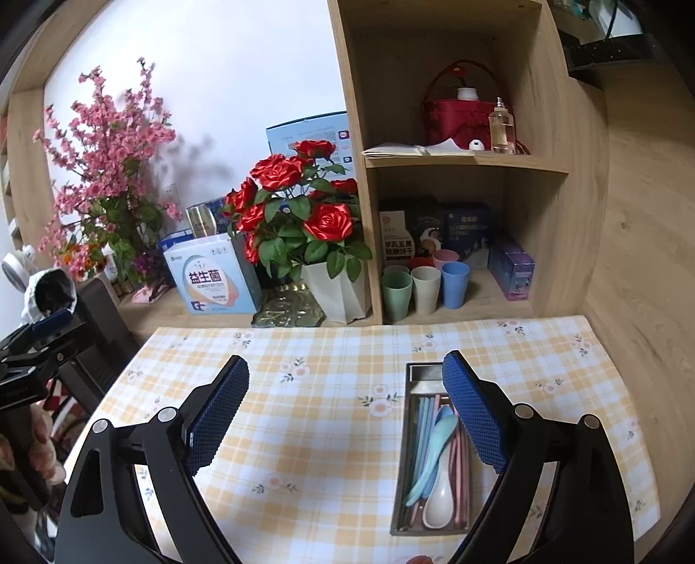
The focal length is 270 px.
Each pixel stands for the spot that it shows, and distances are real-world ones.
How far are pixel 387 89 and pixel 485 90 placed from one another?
0.274 m

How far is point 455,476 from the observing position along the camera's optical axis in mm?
271

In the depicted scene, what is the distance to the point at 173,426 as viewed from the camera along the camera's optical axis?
0.209ft

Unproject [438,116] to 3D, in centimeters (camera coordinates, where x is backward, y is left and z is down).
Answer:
(-52.6, -23.4, -42.2)

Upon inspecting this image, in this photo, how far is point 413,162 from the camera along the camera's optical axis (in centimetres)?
37.8

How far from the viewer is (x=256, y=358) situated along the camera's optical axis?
55.2 cm

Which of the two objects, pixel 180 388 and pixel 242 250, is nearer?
pixel 180 388

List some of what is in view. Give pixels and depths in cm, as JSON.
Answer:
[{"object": "utensils", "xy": [437, 451], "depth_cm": 29.3}, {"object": "steel tray", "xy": [402, 469], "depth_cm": 27.7}, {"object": "bench", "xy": [322, 434], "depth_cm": 37.8}]

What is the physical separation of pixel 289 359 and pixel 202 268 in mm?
389

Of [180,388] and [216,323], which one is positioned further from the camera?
[216,323]

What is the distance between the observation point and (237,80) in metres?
0.637

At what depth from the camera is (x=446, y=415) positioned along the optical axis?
0.349m

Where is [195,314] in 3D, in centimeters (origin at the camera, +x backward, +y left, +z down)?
(-79.9, 49.3, 8.4)

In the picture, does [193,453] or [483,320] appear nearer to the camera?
[193,453]

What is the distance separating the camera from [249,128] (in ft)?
2.409

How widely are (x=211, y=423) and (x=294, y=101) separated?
87.1cm

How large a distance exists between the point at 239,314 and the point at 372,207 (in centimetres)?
50.8

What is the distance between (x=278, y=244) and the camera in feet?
1.457
